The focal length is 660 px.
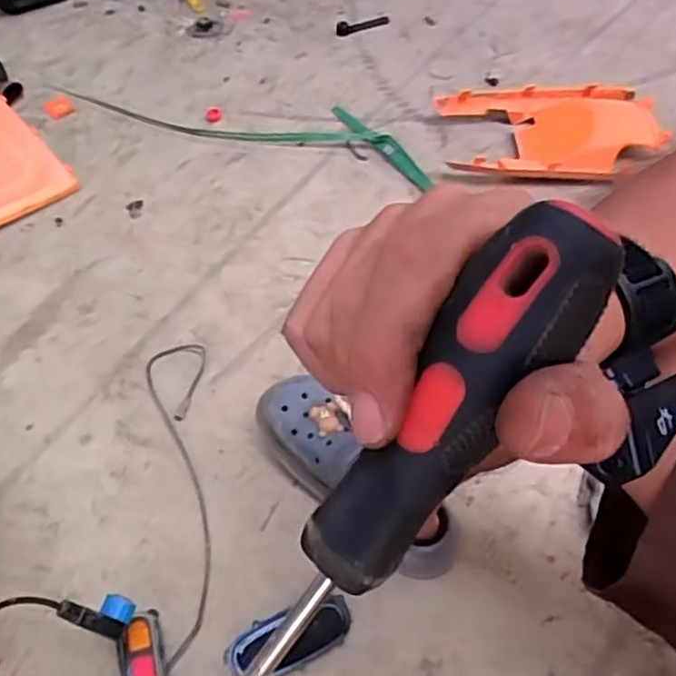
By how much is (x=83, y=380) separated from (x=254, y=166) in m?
0.52

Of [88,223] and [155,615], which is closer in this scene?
[155,615]

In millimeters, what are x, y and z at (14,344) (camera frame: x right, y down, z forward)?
(-482, 10, 961)

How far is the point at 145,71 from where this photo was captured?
1497 millimetres

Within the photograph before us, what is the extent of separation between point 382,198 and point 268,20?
0.74 meters

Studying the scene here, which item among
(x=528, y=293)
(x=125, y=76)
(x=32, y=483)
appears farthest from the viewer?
(x=125, y=76)

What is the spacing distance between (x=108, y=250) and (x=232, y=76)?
1.842ft

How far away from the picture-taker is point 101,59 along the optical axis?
1.49 meters

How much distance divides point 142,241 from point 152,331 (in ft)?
0.68

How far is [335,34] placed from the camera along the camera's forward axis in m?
1.58

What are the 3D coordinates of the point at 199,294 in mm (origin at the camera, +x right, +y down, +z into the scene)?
(-214, -66, 1005)

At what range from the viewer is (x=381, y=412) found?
155 mm

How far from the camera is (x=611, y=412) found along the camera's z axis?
147 mm

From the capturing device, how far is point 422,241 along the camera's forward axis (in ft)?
0.52

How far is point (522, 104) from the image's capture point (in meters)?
1.28

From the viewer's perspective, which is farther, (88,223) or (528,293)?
(88,223)

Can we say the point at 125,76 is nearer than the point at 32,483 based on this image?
No

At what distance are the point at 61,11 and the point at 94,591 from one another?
4.984ft

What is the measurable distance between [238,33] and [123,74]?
0.29m

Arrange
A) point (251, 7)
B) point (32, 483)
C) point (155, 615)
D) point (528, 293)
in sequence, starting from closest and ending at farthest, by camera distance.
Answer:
point (528, 293) < point (155, 615) < point (32, 483) < point (251, 7)

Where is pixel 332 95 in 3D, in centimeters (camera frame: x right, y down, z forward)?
(-1.5, -50.1, 137.4)

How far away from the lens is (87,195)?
117.7cm

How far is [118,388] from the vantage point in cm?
89.7
